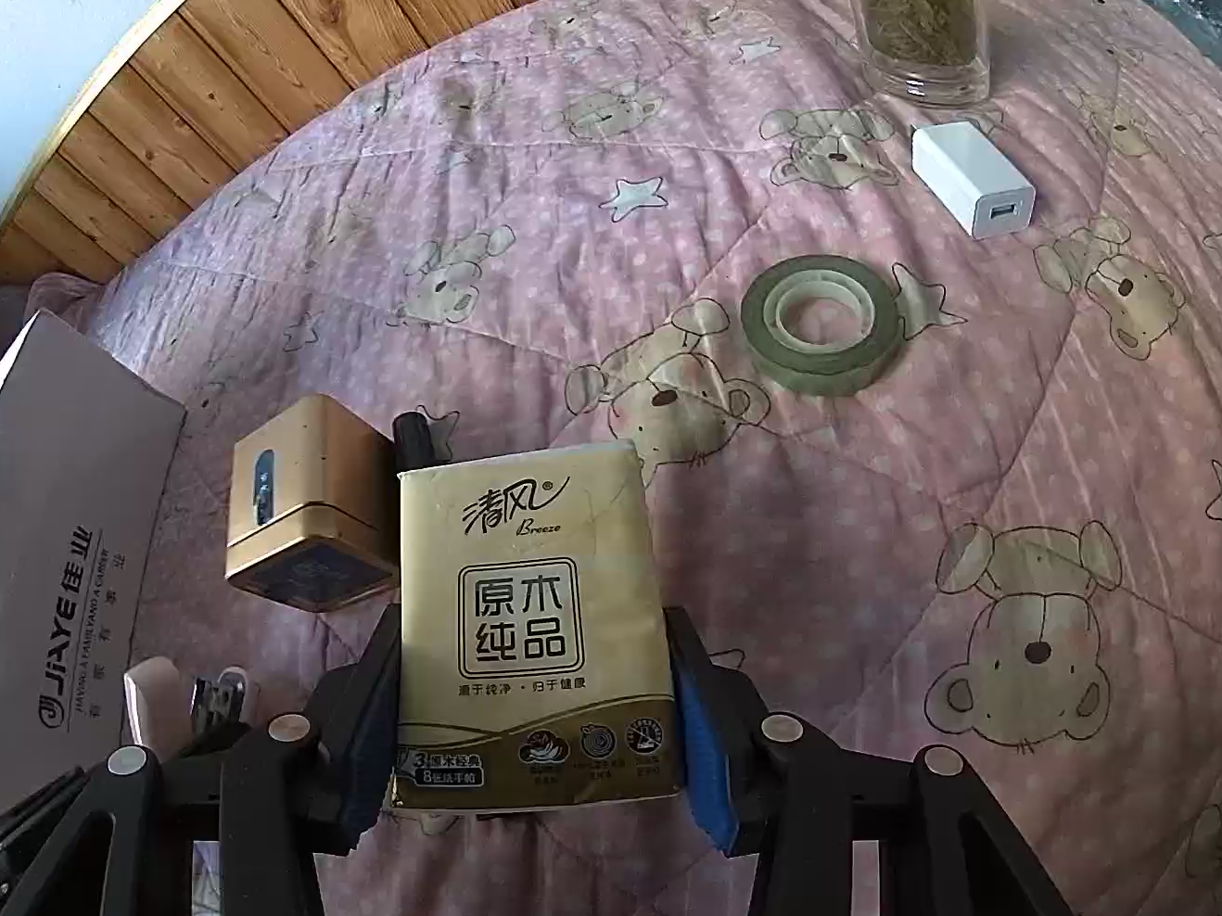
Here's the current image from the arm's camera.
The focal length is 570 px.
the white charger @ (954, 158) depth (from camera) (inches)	5.2
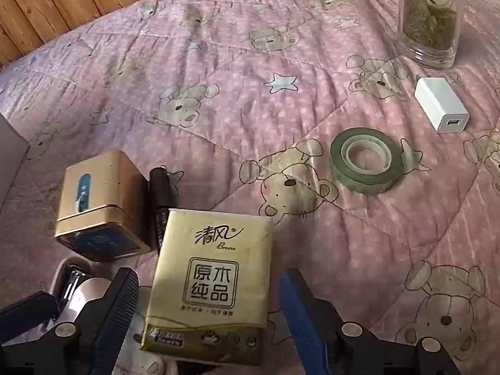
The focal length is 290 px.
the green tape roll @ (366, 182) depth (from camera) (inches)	6.1
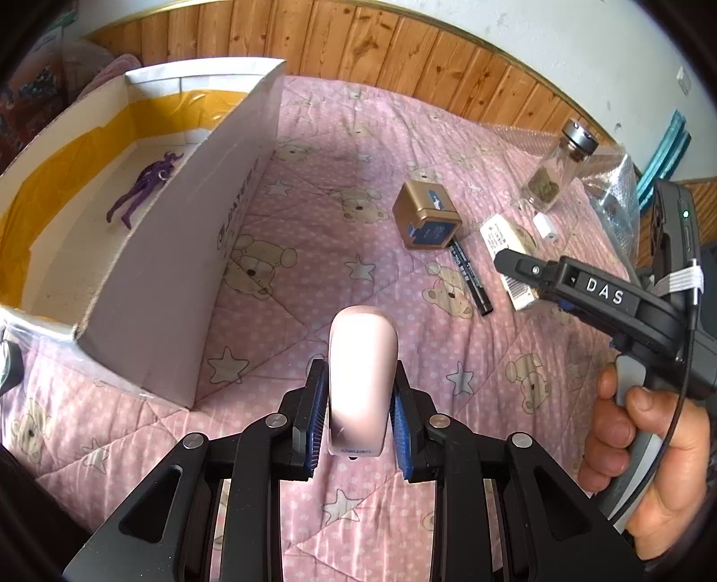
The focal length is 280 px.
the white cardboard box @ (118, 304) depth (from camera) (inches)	2.6
